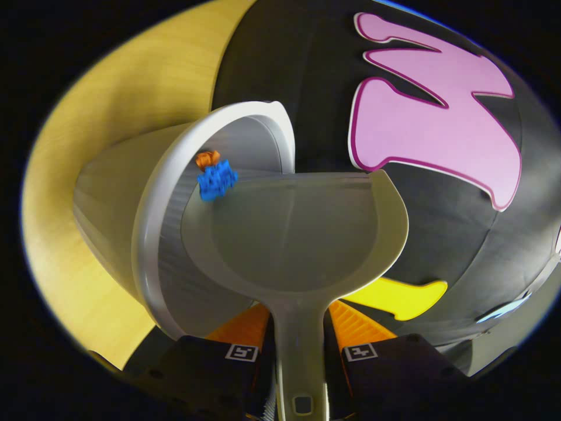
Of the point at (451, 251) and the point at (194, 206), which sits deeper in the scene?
the point at (451, 251)
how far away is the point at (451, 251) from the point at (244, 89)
50.7 centimeters
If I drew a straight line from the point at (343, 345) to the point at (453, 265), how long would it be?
35.2 centimeters
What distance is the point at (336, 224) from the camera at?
16.6 centimeters
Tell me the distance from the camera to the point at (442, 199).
20.4 centimeters
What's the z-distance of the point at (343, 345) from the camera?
6.5 centimeters
